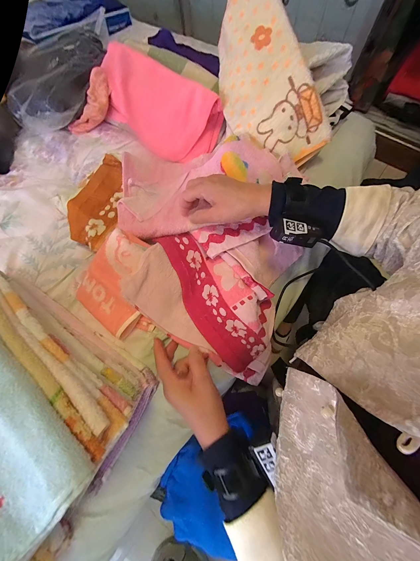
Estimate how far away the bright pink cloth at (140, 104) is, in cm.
51.1
